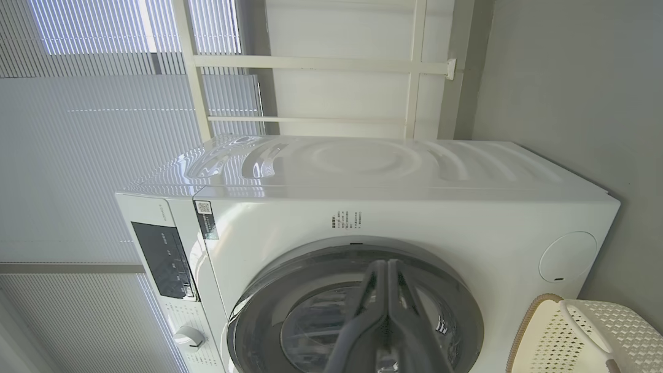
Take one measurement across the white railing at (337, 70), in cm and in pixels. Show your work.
Actual span ≈ 86.9 cm
Edges: (185, 70), (454, 70)
Span in the image = 454 - 185 = 269 px
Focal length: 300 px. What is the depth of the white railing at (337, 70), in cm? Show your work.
Depth = focal length × actual span / span in the image = 300 × 86.9 / 269 = 96.9 cm
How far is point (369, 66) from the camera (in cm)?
103.6
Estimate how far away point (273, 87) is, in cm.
105.0
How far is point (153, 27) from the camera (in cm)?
90.4
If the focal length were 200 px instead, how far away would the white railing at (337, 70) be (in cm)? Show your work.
Depth = focal length × actual span / span in the image = 200 × 86.9 / 269 = 64.6 cm
